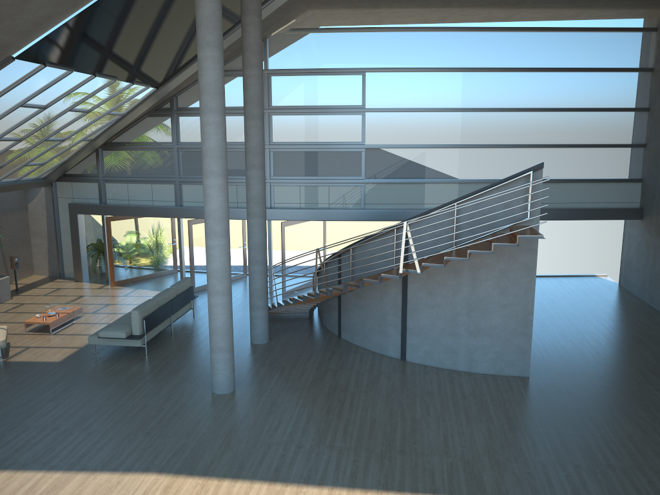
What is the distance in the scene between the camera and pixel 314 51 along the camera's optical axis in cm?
1418

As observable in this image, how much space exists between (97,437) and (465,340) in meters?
5.99

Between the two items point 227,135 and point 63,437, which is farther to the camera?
point 227,135

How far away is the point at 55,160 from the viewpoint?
48.9ft

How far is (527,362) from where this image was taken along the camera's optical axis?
975 centimetres

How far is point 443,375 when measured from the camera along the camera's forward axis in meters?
9.88

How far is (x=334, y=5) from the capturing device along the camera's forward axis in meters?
13.4

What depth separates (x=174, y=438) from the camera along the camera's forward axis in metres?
7.80

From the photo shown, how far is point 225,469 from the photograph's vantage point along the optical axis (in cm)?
706

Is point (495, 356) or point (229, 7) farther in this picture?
point (229, 7)

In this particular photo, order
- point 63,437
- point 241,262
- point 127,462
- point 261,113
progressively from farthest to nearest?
point 241,262
point 261,113
point 63,437
point 127,462

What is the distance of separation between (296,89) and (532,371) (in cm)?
872

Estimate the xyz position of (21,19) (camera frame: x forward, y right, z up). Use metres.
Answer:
(7.80, -4.21, 3.11)

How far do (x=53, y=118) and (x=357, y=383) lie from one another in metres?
8.25

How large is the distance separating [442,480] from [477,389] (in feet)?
9.03

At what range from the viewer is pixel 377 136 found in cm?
1444

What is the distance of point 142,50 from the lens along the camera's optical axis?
35.7ft

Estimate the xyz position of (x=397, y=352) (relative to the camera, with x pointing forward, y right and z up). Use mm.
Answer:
(10600, 1261, -1954)

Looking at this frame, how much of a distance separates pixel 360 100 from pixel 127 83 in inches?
216

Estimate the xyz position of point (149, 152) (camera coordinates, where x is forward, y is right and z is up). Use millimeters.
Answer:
(15435, -4882, 2567)

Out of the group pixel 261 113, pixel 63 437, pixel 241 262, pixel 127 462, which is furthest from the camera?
pixel 241 262

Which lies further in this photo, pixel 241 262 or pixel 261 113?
pixel 241 262

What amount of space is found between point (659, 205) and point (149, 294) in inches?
511
